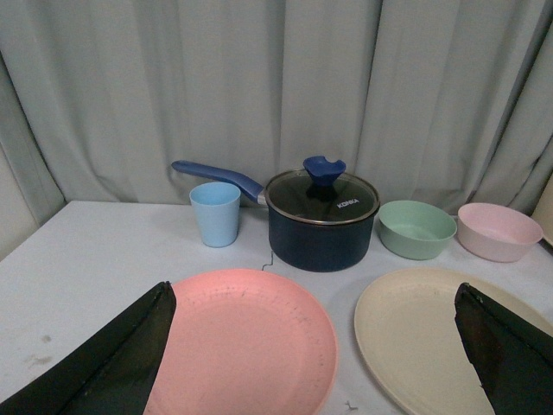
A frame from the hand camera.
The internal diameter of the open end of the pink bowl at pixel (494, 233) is 11 cm.
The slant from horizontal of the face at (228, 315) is 0 degrees.
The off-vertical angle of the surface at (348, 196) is 89 degrees.
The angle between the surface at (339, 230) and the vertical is 8 degrees.
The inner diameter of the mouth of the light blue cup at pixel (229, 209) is 7 cm.
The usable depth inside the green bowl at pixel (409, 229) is 4 cm.
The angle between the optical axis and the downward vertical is 60 degrees.
